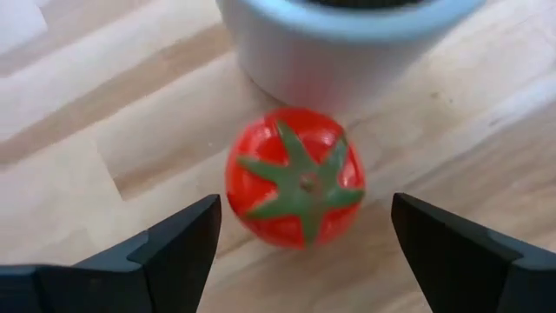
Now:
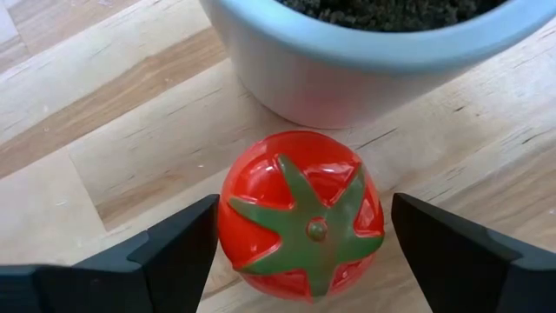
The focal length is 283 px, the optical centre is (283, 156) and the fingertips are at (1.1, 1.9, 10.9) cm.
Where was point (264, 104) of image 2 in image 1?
[265, 90]
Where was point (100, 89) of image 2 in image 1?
[119, 77]
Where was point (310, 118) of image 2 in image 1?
[305, 100]
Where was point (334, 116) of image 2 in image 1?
[326, 98]
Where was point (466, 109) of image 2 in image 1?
[440, 95]
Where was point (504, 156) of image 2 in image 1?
[473, 137]
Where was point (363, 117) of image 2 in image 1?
[351, 97]
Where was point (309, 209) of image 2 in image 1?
[302, 165]
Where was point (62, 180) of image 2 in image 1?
[83, 155]
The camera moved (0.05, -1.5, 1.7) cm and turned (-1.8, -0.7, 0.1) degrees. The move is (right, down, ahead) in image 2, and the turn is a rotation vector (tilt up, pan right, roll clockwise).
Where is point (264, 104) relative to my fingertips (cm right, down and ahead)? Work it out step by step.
Same point in image 1: (265, 90)
Lens distortion: small
Corrected for the turn = (265, 90) rotated by (1.8, 0.7, -0.1) degrees = (268, 81)
Shift in y = 81 - 104 = -23 px
Pixels from centre = 81 - 156 = -75 px
Depth = (focal length × move down - pixels from centre × move ahead) / shift = (283 × (-1.5) - (-75) × 1.7) / (-23) = (-424.5 - (-127.5)) / (-23) = -297 / (-23) = 12.9 cm
Right of the camera = (x - centre x) × depth / focal length = (264 - 283) × 12.9 / 283 = -0.9 cm
Down from the camera = (y - centre y) × depth / focal length = (104 - 156) × 12.9 / 283 = -2.4 cm
From the fingertips = (right, down, depth) - fingertips = (-0.9, -2.4, 12.9) - (1.1, 1.9, 10.9) = (-2.0, -4.3, 2.0) cm
If I closed now, would that point be between the fingertips? no
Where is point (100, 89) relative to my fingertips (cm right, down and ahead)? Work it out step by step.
Same point in image 1: (119, 77)
Lens distortion: small
Corrected for the turn = (119, 77) rotated by (1.8, 0.7, -0.1) degrees = (122, 68)
Shift in x = 122 - 100 = 22 px
Pixels from centre = 122 - 283 = -161 px
Depth = (focal length × move right - pixels from centre × move ahead) / shift = (283 × 0.05 - (-161) × 1.7) / 22 = (14.15 - (-273.7)) / 22 = 287.85 / 22 = 13.1 cm
Right of the camera = (x - centre x) × depth / focal length = (100 - 283) × 13.1 / 283 = -8.5 cm
Down from the camera = (y - centre y) × depth / focal length = (89 - 156) × 13.1 / 283 = -3.1 cm
From the fingertips = (right, down, depth) - fingertips = (-8.5, -3.1, 13.1) - (1.1, 1.9, 10.9) = (-9.6, -5.0, 2.2) cm
If I closed now, would that point be between the fingertips? no
